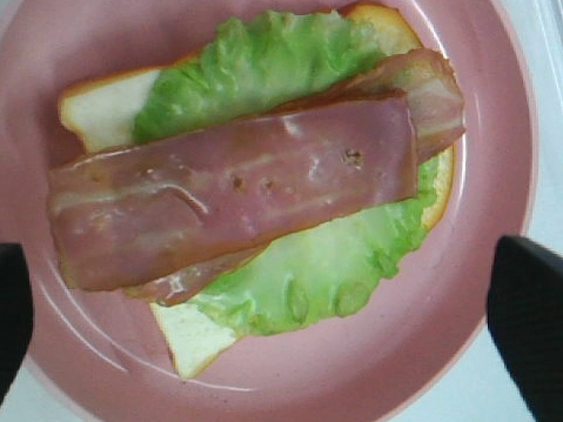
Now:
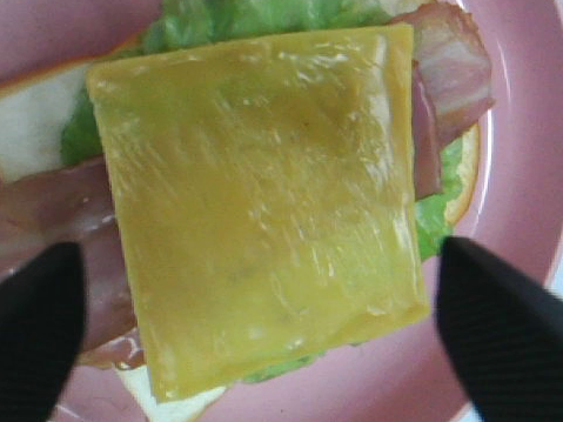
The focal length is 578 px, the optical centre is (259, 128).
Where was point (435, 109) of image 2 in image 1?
[417, 131]
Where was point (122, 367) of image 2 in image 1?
[162, 304]
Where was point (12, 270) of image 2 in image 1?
[90, 216]
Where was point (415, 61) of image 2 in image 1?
[404, 92]
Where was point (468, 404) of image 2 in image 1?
[431, 381]
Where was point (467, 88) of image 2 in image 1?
[443, 116]
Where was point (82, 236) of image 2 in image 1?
[144, 197]
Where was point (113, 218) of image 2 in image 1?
[168, 186]
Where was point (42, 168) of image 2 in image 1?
[118, 144]
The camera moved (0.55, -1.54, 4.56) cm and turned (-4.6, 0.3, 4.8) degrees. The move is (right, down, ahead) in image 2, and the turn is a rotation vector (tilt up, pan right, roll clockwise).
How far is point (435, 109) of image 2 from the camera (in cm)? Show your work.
In image 1: (417, 131)
Lens distortion: small
Without the rotation = (417, 131) rotated by (4.6, -0.3, -4.8) degrees = (412, 71)
Shift in y = 71 - 109 = -38 px
Pixels from centre = 71 - 128 = -57 px
Depth = (focal length * move down - pixels from centre * move ahead) / shift = (578 * (-1.54) - (-57) * 4.56) / (-38) = (-890.12 - (-259.92)) / (-38) = -630.2 / (-38) = 16.6 cm
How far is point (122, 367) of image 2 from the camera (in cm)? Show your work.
In image 1: (162, 304)
Lens distortion: small
Without the rotation = (162, 304) rotated by (4.6, -0.3, -4.8) degrees = (174, 262)
Shift in y = 262 - 367 = -105 px
Pixels from centre = 262 - 128 = 134 px
Depth = (focal length * move down - pixels from centre * move ahead) / shift = (578 * (-1.54) - 134 * 4.56) / (-105) = (-890.12 - 611.04) / (-105) = -1501.16 / (-105) = 14.3 cm
